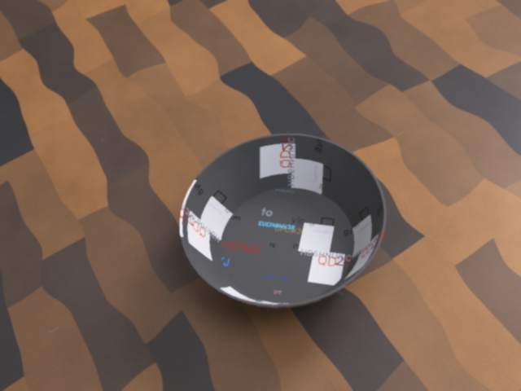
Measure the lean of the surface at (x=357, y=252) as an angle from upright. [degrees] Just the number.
30
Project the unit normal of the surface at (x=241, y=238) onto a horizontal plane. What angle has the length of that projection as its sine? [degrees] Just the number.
0
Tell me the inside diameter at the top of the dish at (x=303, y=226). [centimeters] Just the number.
8.8
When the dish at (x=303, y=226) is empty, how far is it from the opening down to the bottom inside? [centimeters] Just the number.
2.6
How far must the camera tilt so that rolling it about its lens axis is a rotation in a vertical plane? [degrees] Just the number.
54
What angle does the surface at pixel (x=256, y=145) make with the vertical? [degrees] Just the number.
20
